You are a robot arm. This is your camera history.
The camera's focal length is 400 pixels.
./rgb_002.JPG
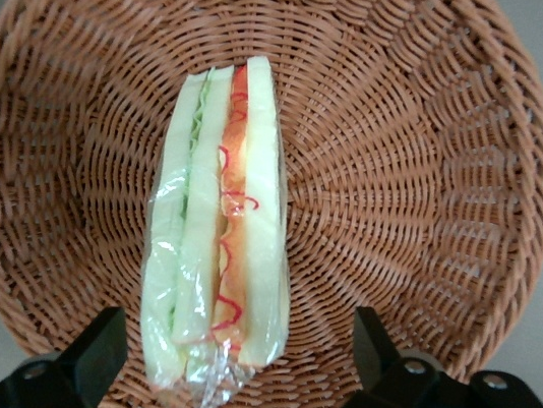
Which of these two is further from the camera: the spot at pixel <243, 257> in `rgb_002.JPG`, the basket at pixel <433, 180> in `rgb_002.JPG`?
The basket at pixel <433, 180> in `rgb_002.JPG`.

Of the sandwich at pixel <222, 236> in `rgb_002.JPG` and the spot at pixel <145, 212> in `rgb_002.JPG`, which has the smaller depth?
The sandwich at pixel <222, 236> in `rgb_002.JPG`.

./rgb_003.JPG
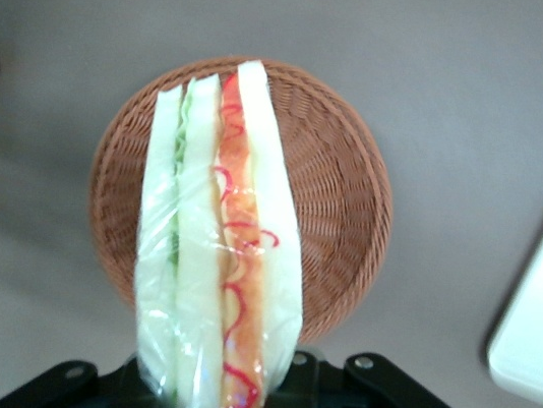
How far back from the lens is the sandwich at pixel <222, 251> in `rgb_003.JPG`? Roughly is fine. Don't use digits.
Eleven centimetres.

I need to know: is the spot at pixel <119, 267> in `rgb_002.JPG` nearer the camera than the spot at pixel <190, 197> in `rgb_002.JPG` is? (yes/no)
No.

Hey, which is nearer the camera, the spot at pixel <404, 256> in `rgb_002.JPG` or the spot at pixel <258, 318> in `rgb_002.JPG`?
The spot at pixel <258, 318> in `rgb_002.JPG`.

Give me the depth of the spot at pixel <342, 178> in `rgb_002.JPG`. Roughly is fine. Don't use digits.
Twenty-three centimetres.

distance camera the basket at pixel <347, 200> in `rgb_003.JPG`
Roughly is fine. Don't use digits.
Forty-one centimetres.

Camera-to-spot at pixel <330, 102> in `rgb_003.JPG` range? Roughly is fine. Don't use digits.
Thirty-six centimetres.

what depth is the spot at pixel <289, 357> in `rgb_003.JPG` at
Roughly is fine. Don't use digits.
Eleven centimetres.

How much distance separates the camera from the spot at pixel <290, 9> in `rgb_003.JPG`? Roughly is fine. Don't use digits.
Forty centimetres.

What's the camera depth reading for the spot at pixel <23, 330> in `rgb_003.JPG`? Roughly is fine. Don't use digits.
Forty-eight centimetres.

